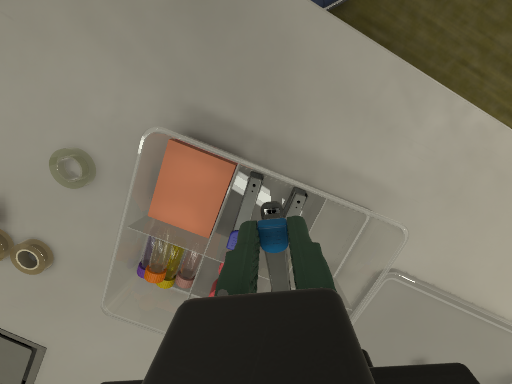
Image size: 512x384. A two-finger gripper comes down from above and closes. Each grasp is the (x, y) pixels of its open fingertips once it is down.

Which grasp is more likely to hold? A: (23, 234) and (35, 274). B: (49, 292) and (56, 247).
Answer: A

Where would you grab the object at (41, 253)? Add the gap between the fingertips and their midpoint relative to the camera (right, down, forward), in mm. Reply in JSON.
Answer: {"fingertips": [[21, 238], [49, 269]], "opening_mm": 50, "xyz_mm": [-277, 79, 316]}

